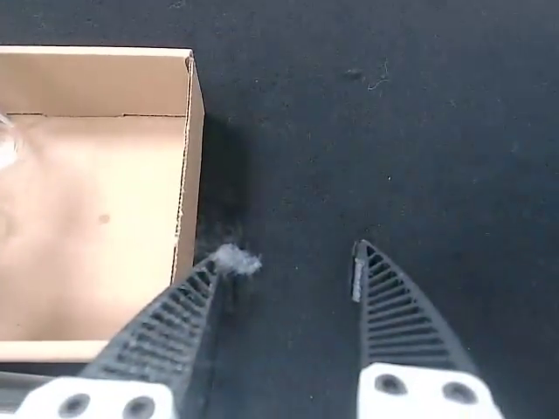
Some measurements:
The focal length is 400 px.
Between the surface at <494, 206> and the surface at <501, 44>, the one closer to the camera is the surface at <494, 206>.
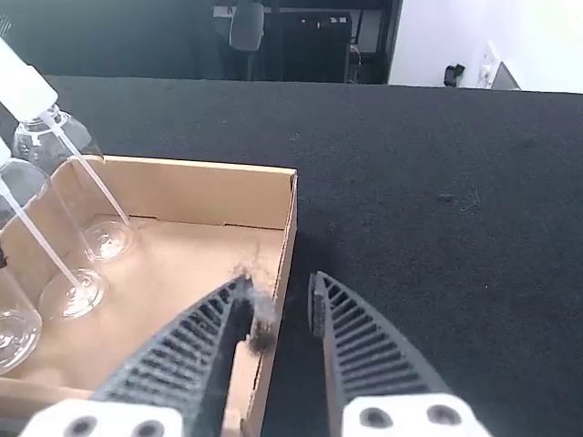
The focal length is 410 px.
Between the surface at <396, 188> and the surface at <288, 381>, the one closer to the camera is the surface at <288, 381>.
